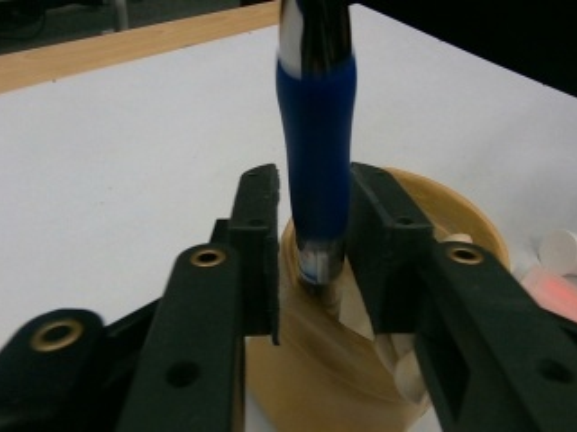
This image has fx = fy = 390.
**Tell me the distance from the viewpoint to the blue pen at column 314, row 117. (in metres) Tell me briefly.**
Roughly 0.058m.

**Tell me the distance from the viewpoint to the surface at column 58, row 94. (in metres) Tell me briefly.**
Roughly 0.277m.

**Tell me the distance from the viewpoint to the surface at column 489, row 49. (in metres) Tell me briefly.**
Roughly 0.742m.

